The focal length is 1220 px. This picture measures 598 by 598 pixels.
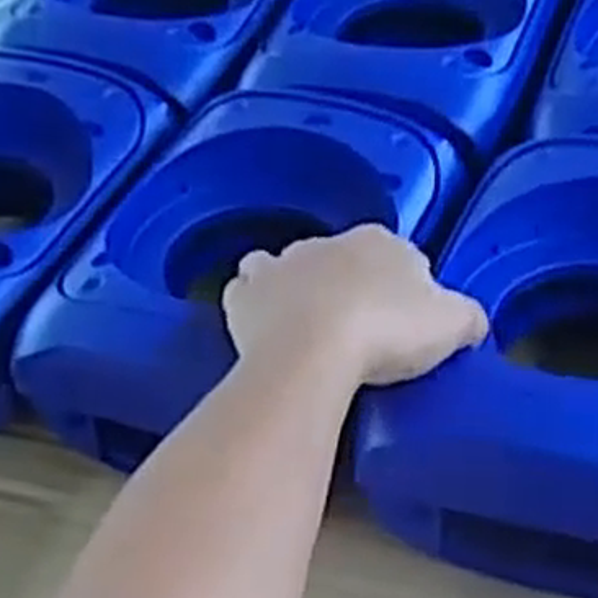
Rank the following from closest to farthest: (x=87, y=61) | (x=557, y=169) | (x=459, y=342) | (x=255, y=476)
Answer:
(x=255, y=476) → (x=459, y=342) → (x=557, y=169) → (x=87, y=61)

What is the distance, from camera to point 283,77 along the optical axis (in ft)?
2.325

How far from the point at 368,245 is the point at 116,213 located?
177 mm

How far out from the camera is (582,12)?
2.409 ft

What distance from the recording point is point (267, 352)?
43.0cm

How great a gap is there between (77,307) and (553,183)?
0.774 feet

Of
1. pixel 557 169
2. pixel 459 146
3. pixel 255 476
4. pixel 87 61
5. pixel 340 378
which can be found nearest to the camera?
pixel 255 476

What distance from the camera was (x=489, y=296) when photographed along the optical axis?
0.584m

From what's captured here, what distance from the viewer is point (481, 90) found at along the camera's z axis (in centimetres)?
69.2

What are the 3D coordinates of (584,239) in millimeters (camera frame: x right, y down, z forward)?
(137, -29, 584)

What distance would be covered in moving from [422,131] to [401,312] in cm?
21.5

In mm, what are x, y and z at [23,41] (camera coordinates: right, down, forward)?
(-169, -158, 768)

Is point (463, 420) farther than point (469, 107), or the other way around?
point (469, 107)

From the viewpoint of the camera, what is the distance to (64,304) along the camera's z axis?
1.865 ft

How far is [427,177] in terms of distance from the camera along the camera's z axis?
2.104 ft

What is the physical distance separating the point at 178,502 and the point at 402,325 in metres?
0.136

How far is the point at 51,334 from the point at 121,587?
0.241 metres

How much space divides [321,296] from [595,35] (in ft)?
1.156

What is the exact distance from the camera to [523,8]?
0.742m

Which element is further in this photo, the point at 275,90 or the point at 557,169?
the point at 275,90

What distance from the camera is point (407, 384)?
50.5 cm

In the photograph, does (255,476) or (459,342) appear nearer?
(255,476)

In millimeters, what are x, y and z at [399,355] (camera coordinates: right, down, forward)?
(38, 21, 463)
